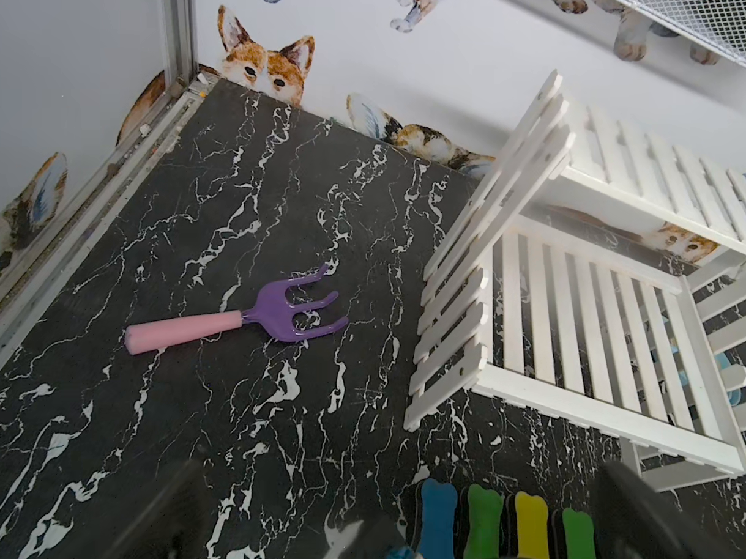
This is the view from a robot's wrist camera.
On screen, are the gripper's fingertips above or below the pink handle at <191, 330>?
Below
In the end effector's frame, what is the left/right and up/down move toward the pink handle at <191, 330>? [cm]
Left: 20.5 cm; down: 15.9 cm
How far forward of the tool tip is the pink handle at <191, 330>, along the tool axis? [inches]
10.4 in
